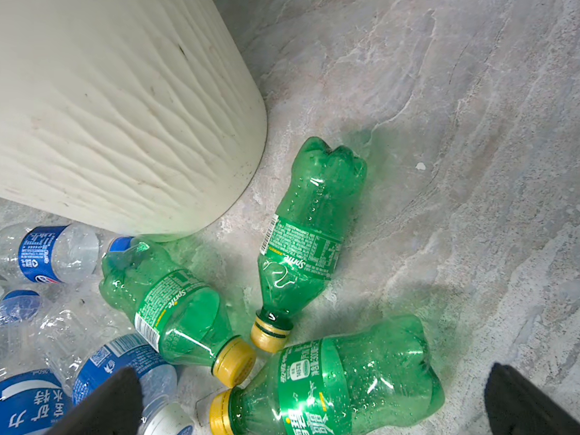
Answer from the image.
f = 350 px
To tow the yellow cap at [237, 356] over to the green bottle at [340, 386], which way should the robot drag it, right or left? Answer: Right
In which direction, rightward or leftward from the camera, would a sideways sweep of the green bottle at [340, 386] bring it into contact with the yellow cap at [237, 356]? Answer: Leftward
